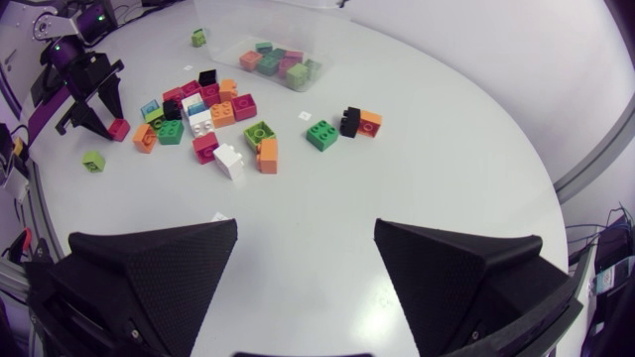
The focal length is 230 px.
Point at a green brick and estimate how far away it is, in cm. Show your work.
Location: (320, 133)
Endpoints: (313, 126), (331, 144)
Apparent span = sqrt((331 - 313)**2 + (144 - 126)**2) = 25 px
True span ~ 3.5 cm
Distance = focal length * true span / apparent span = 230 * 3.5 / 25 = 32.2 cm
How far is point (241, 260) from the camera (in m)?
0.221
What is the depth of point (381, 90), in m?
0.400
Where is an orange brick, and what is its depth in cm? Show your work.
Location: (268, 147)
Endpoints: (266, 139), (266, 173)
Apparent span = 173 - 139 = 34 px
True span ~ 4.1 cm
Distance = focal length * true span / apparent span = 230 * 4.1 / 34 = 27.7 cm
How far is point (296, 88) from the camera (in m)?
0.362
